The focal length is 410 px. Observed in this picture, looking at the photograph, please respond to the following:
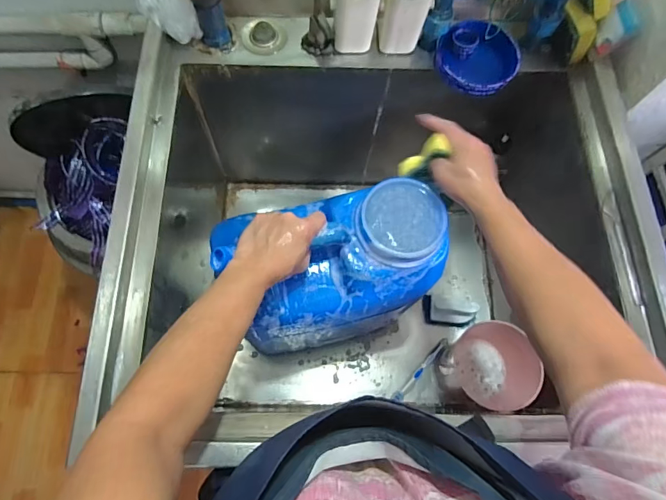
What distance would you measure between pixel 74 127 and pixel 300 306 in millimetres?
551

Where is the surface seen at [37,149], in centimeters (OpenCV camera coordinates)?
(-53.7, -18.1, 72.7)

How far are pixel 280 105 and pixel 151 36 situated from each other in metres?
0.357

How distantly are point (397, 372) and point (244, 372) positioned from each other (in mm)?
323

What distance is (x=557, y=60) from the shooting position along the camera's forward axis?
66.9 centimetres

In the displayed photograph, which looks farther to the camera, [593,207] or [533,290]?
[593,207]

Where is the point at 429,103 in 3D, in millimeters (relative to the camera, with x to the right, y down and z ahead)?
(197, -302, 868)

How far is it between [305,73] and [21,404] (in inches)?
50.78

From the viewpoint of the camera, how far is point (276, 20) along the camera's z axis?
676mm

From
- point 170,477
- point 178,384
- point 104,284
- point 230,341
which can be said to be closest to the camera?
point 170,477

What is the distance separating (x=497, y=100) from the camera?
0.789 meters

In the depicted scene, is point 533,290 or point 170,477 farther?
point 533,290

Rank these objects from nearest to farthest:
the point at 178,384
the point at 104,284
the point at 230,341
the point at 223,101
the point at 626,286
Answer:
the point at 178,384 → the point at 230,341 → the point at 104,284 → the point at 626,286 → the point at 223,101

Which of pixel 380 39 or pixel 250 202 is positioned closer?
pixel 380 39

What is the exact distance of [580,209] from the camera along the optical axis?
64.3cm

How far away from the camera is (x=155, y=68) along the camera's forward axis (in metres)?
0.618

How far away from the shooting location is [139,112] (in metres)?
0.576

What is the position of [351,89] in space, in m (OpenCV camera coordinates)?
(0.038, -0.353, 0.917)

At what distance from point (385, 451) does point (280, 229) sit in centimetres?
27.8

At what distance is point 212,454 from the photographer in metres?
0.433

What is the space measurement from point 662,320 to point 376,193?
1.259 ft

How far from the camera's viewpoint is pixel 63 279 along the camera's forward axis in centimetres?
137.4

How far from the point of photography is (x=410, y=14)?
0.603m
